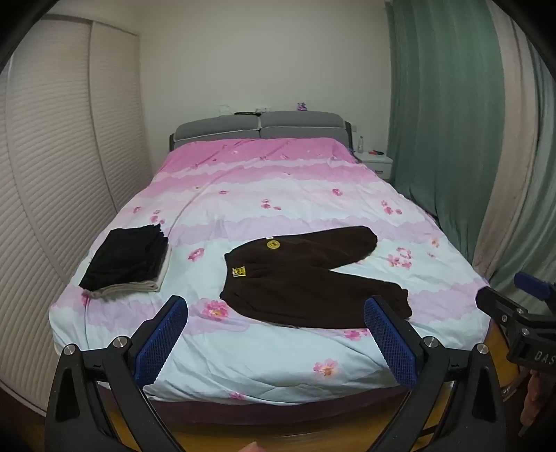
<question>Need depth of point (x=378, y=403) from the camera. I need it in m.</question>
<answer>0.504 meters from the camera.</answer>
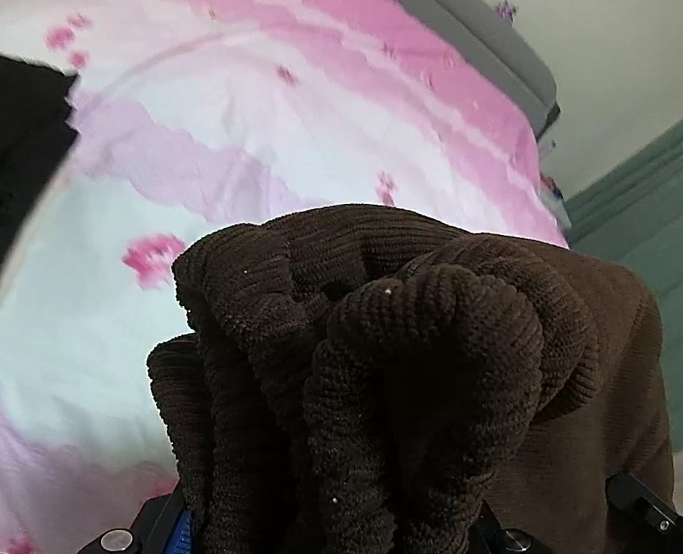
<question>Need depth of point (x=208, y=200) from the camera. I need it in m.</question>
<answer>0.474 meters from the camera.</answer>
